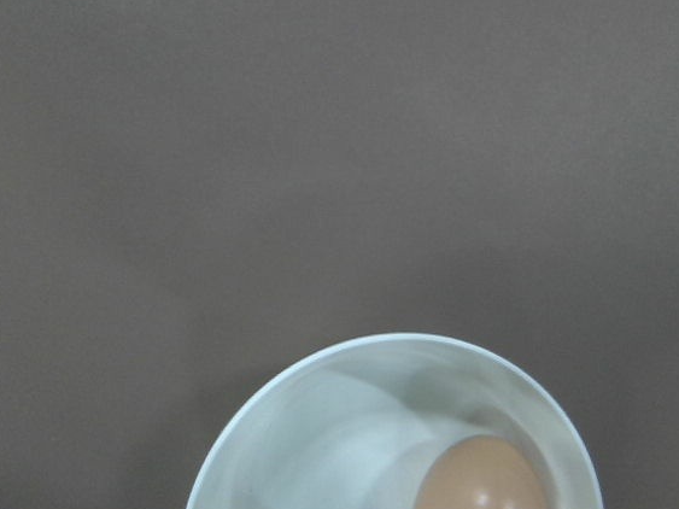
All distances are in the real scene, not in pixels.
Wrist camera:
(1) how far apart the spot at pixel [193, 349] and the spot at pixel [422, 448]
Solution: About 8.5 centimeters
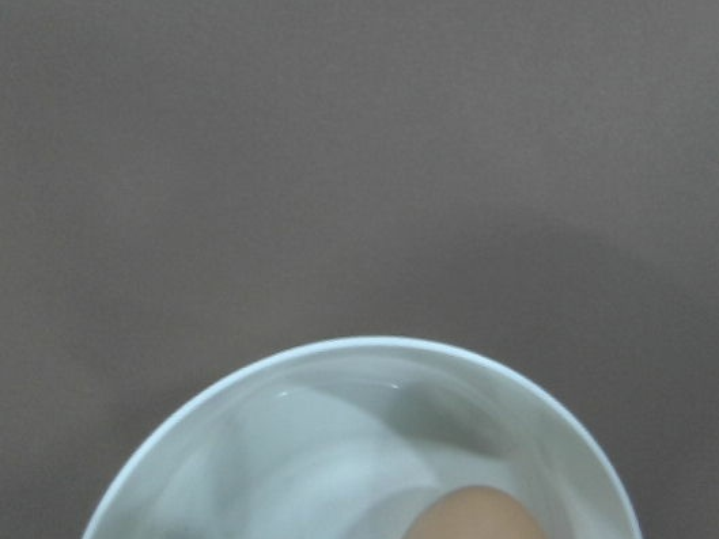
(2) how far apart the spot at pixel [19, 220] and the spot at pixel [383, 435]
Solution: About 10.6 centimeters
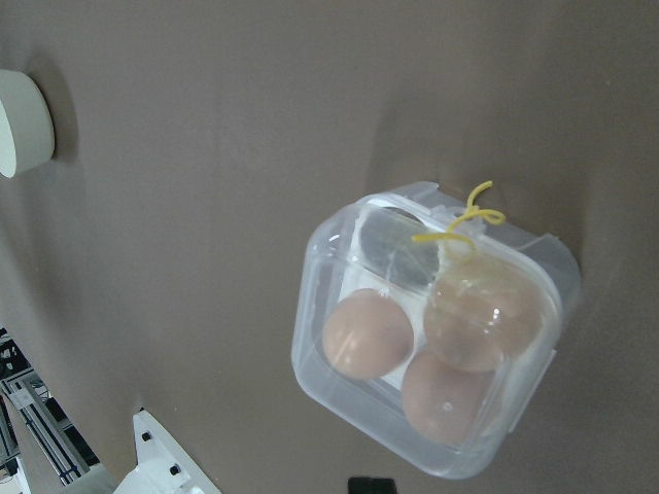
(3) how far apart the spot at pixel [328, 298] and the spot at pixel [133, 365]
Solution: About 42.8 centimeters
